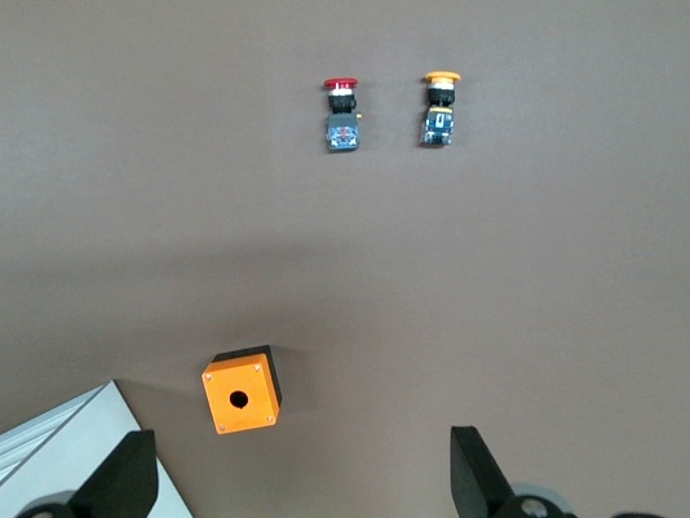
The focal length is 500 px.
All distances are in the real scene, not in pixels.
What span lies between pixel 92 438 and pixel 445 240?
461 mm

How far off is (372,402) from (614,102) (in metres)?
0.460

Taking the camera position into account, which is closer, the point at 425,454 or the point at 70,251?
the point at 70,251

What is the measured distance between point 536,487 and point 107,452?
539 mm

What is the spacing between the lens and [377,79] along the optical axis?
0.571 m

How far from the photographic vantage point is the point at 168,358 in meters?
0.635

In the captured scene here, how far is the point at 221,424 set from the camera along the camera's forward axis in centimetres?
58.3

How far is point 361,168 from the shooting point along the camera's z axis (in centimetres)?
59.0

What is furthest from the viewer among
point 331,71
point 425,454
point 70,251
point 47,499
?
point 425,454

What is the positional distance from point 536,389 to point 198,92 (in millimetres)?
553

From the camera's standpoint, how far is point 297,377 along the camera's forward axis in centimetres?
63.9

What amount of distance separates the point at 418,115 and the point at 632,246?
0.302 metres

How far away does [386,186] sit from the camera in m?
0.594

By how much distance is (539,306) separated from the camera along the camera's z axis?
2.029ft

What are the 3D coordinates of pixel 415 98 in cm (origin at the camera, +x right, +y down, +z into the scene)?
(8.1, -18.5, 57.5)

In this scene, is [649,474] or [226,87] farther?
[649,474]

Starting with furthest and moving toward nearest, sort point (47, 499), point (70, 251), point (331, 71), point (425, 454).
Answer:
point (425, 454)
point (70, 251)
point (331, 71)
point (47, 499)

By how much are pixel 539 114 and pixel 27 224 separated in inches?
24.75

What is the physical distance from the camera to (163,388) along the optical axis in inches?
25.28

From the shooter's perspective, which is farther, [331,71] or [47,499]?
[331,71]

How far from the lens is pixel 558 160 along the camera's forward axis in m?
0.586

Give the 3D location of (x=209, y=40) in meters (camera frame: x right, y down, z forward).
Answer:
(-0.155, -0.250, 0.565)

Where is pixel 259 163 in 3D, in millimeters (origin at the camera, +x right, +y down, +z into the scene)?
(-102, -113, 590)
